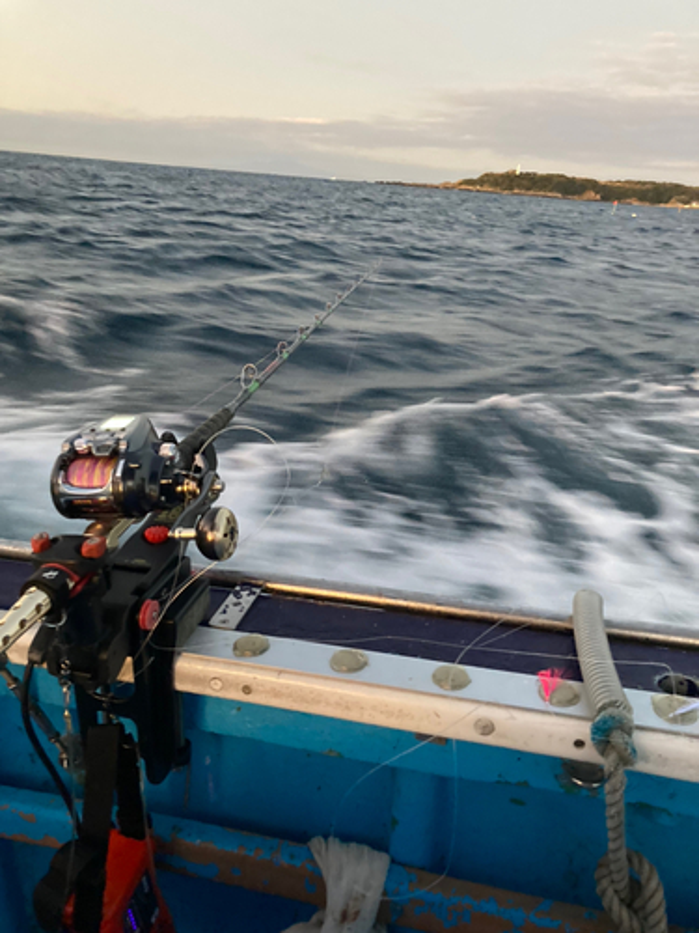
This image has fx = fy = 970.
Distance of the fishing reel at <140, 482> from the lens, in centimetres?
Somewhere near 92.8 centimetres.

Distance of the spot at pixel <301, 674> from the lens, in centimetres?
Somewhere near 93.4 centimetres.

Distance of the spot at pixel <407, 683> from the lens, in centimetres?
Somewhere near 92.3 centimetres.

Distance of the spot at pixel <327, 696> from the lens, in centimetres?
Somewhere near 92.1 centimetres.

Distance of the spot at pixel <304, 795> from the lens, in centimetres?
Somewhere near 107.1 centimetres.

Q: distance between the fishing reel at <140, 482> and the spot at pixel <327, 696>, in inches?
I get 10.6 inches.

